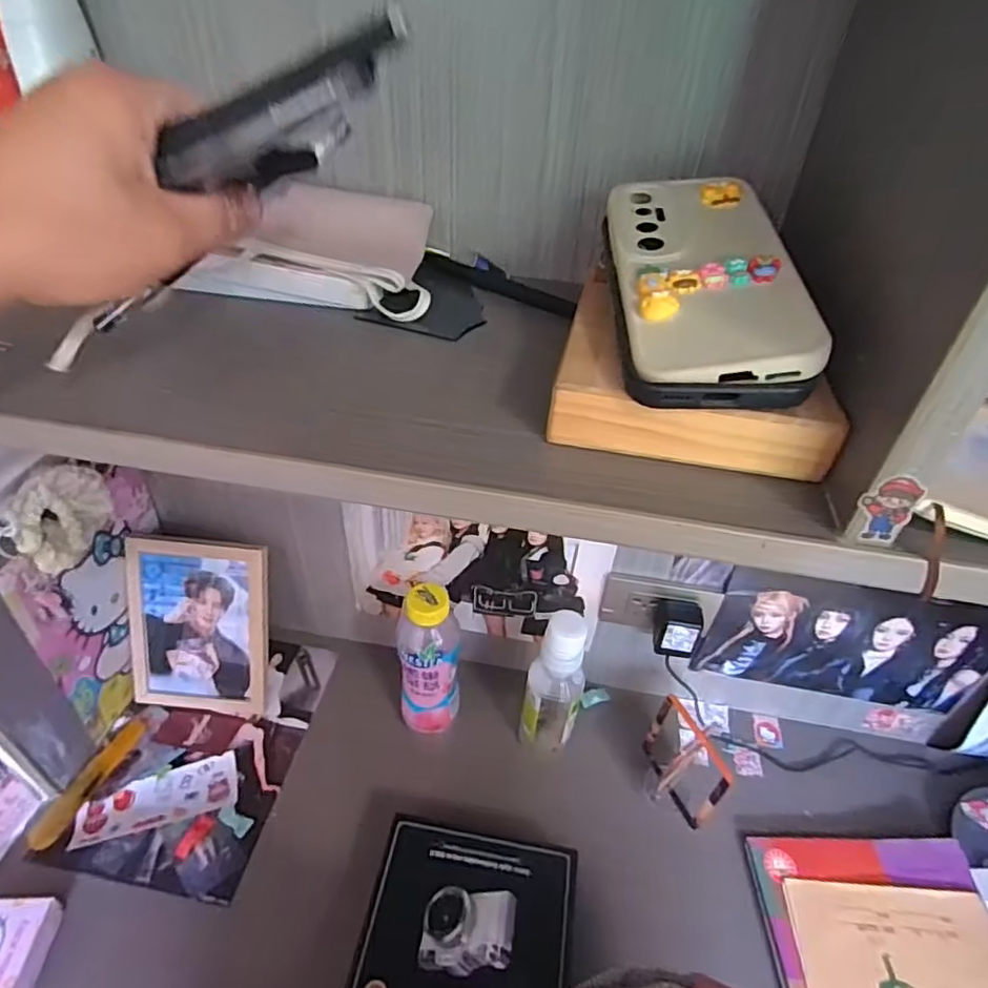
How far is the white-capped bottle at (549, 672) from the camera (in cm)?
65.1
